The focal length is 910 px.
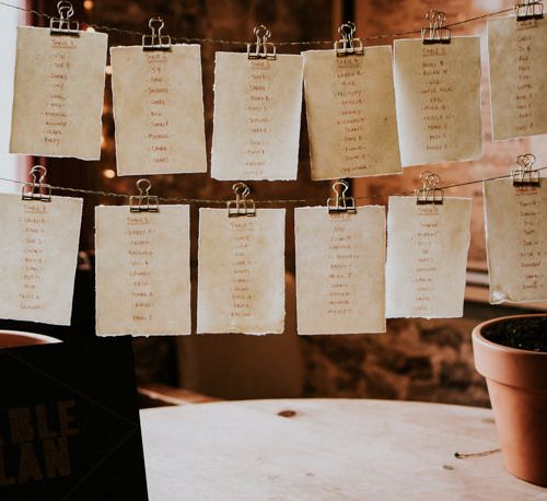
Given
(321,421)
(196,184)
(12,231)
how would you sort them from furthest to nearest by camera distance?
(196,184), (321,421), (12,231)

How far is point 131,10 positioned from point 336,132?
1.94 metres

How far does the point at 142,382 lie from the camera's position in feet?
10.6

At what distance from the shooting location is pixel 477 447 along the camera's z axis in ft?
4.75

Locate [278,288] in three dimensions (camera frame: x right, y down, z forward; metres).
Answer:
(0.01, 0.06, 1.36)

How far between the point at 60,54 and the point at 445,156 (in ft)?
1.92

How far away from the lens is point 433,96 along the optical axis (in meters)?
1.37

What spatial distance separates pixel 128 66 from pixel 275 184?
2.25m

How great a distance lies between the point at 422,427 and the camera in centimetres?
156

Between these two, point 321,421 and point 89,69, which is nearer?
point 89,69

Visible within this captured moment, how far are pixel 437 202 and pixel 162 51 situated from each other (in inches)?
18.4

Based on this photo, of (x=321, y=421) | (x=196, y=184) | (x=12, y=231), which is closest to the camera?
(x=12, y=231)

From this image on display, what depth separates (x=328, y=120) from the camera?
1.36 m

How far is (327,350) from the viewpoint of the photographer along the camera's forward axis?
3.77 meters

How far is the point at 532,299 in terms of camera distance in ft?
4.55

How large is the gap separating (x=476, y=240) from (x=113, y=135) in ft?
4.44

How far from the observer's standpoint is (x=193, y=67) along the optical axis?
133 centimetres

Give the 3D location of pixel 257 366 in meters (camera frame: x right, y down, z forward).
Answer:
(-0.06, 0.41, 3.25)

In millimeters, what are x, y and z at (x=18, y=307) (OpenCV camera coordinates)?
(-364, 82, 1305)

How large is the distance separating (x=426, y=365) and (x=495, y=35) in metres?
2.27

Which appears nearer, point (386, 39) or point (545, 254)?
point (545, 254)

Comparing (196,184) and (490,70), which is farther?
(196,184)

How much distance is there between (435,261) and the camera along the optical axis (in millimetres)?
1381
